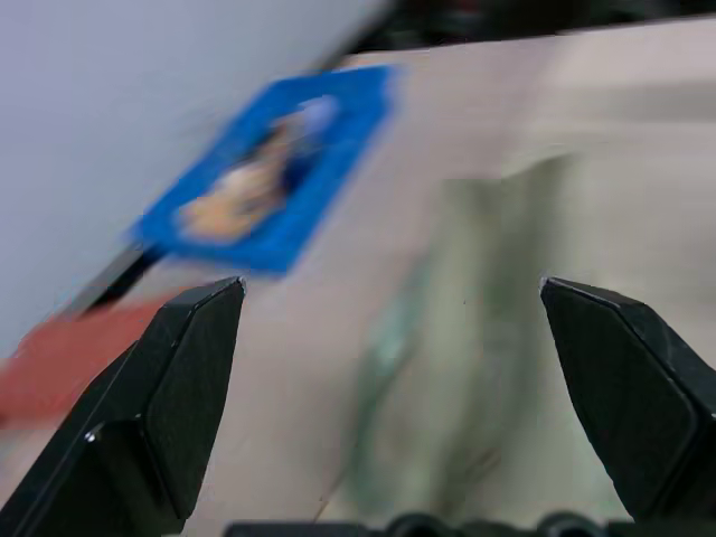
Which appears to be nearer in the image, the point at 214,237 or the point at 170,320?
the point at 170,320

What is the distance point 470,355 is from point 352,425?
10.4 cm

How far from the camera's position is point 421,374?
34.1cm

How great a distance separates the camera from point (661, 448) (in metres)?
0.065

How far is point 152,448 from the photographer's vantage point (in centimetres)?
6.1

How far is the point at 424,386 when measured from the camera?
1.090ft

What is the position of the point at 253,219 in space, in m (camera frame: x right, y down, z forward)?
(-0.129, -0.061, 0.539)

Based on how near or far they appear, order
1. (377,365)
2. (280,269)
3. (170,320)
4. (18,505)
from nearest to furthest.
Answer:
(18,505) → (170,320) → (377,365) → (280,269)

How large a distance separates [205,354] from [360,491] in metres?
0.261

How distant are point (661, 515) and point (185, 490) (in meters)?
0.072

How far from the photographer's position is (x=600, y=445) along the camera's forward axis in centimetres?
8.0

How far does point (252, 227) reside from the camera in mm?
530

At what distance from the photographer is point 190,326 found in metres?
0.074

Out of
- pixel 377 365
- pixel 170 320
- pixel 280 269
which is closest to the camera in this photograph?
pixel 170 320

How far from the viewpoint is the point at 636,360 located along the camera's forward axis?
7.0cm

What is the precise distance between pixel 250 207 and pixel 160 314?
0.499 m

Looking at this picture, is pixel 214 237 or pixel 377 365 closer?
pixel 377 365

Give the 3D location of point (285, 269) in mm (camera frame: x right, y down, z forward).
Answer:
(-78, -1, 471)

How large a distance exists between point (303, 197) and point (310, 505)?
0.296 m

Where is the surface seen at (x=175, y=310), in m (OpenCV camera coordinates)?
(-0.032, 0.007, 0.077)

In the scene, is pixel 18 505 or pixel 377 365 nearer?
pixel 18 505

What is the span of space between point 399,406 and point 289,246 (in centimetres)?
21.1

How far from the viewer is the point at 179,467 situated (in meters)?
0.067
